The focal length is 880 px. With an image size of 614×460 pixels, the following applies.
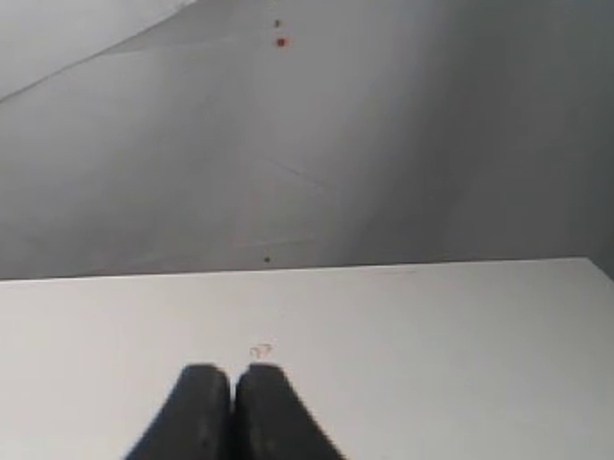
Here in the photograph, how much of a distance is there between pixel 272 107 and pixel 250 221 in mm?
130

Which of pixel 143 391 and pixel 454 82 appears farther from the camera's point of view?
pixel 454 82

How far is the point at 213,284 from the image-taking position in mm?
684

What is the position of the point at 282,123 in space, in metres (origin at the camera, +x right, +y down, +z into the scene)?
(-0.026, -0.113, 0.937)

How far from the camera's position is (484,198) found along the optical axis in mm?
1006

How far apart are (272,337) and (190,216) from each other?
0.378m

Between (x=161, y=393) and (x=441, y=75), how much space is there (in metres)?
0.539

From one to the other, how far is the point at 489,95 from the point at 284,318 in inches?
17.45

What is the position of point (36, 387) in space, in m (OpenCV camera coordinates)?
(-0.170, 0.099, 0.540)

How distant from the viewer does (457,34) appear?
93.3cm

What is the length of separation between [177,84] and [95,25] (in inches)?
3.99

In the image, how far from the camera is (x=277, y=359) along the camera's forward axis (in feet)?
1.897

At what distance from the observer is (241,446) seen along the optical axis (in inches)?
3.86

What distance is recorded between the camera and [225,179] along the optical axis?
3.112ft

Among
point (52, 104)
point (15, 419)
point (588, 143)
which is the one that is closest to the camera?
point (15, 419)

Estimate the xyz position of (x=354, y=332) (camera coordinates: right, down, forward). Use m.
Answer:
(0.032, 0.071, 0.613)

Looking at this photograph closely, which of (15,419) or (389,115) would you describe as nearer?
(15,419)

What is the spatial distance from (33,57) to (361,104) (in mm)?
343

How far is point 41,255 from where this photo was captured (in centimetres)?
94.0

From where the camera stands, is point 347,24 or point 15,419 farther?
point 347,24

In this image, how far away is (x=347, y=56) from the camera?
921mm

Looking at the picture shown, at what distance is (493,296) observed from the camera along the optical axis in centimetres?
66.9

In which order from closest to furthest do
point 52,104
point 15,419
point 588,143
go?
point 15,419, point 52,104, point 588,143
